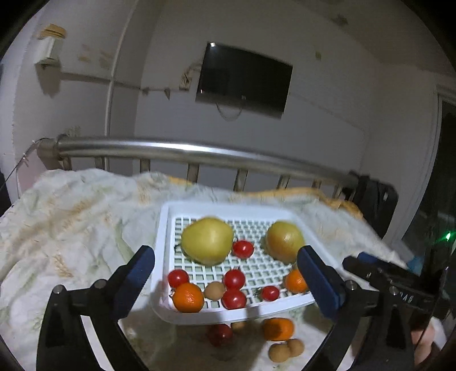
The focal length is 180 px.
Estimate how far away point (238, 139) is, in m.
1.477
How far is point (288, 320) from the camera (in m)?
0.166
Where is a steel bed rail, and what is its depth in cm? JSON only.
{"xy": [199, 151], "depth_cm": 43.4}
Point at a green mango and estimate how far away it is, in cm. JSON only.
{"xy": [285, 241], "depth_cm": 27.4}
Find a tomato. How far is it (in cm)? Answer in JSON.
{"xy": [219, 334], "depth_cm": 15.1}
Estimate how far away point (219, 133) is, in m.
1.429
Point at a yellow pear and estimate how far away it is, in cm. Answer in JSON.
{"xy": [207, 241], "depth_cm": 23.2}
